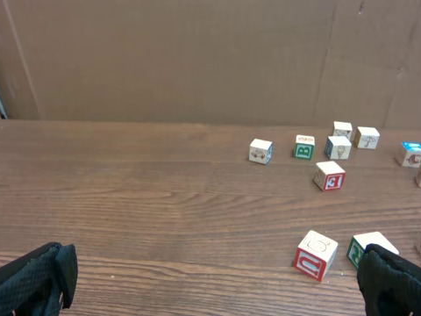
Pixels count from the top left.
**Question:** How wide is the red-marked cube located at column 316, row 256, for grasping purposes? Measure in m. Tell me briefly.
**Answer:** The breadth of the red-marked cube located at column 316, row 256 is about 0.035m.

**Question:** How far is the red-marked cube located at column 316, row 256 from where the picture was taken? Measure in m. Tell me briefly.
**Answer:** The red-marked cube located at column 316, row 256 appears at a camera distance of 0.271m.

